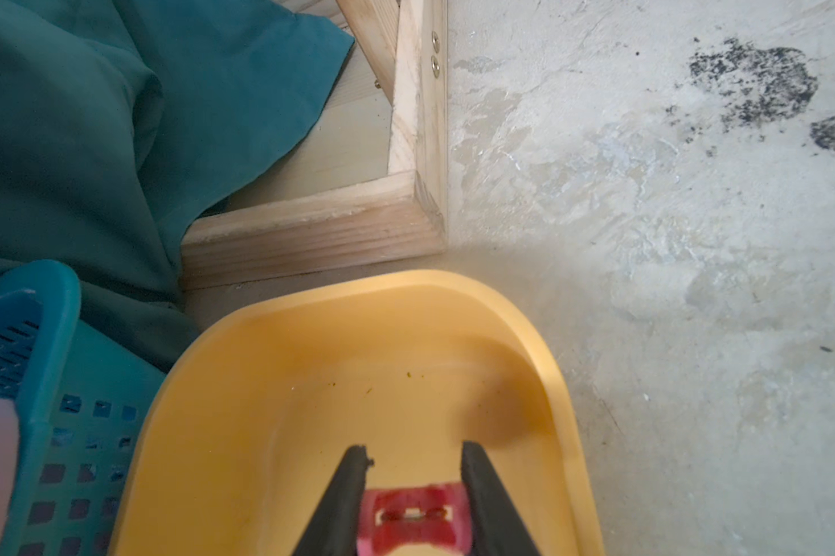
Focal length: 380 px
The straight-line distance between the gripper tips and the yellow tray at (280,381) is 11.7 cm.
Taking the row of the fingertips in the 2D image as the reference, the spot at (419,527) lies below it.
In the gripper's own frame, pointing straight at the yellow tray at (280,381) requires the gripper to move down.
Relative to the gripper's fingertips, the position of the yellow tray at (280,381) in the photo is higher.
